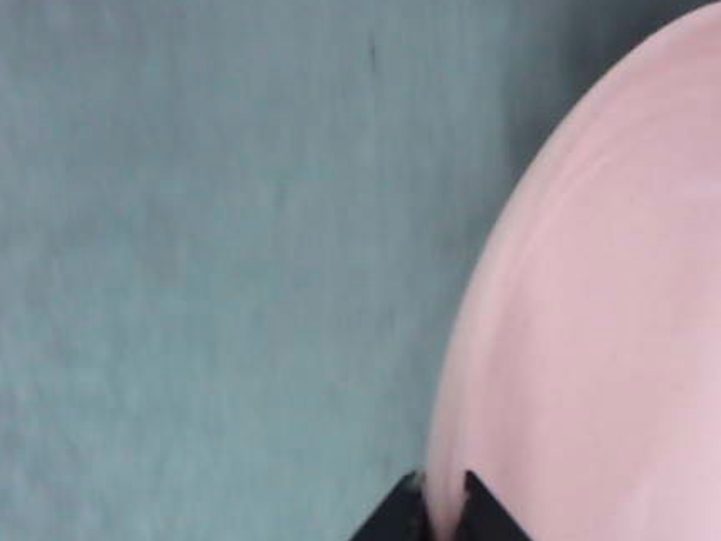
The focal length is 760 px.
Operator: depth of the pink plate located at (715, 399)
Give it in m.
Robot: 0.17 m
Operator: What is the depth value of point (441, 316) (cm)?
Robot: 42 cm
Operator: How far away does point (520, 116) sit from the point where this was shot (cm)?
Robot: 43 cm
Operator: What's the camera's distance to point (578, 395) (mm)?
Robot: 147 mm
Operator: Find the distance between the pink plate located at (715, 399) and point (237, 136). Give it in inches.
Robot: 14 in
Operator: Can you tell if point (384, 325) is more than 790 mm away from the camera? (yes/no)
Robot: no
